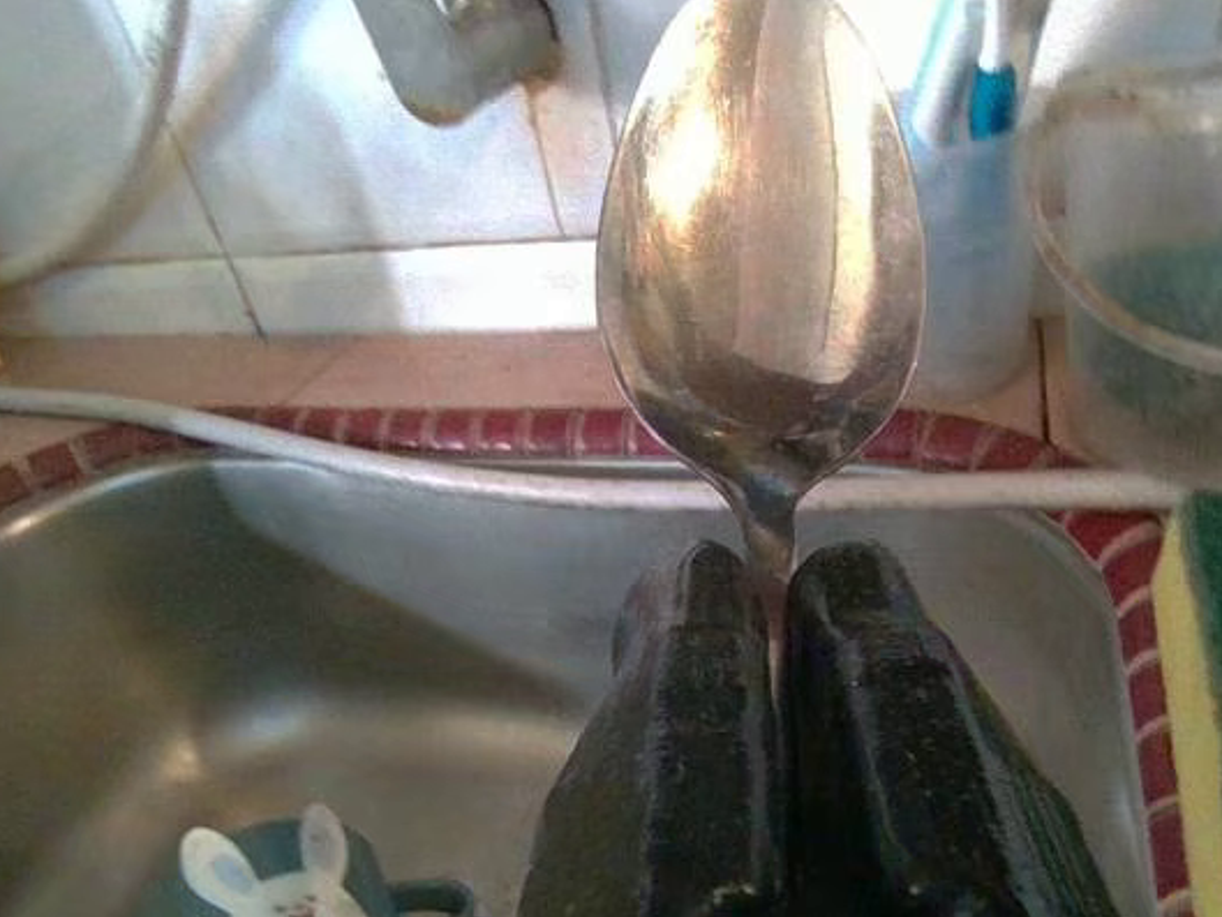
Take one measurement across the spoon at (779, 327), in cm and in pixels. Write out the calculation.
True size ~ 4.0 cm
Edges: (601, 327), (920, 327)
Size in pixels = 920 - 601 = 319 px
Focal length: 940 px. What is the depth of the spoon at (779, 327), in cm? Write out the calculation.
Distance = focal length * true size / size in pixels = 940 * 4.0 / 319 = 11.8 cm
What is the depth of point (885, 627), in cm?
8.0
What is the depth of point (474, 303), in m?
0.382
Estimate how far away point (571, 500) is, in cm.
29.6
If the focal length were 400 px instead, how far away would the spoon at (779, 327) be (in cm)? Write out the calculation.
Distance = focal length * true size / size in pixels = 400 * 4.0 / 319 = 5.0 cm
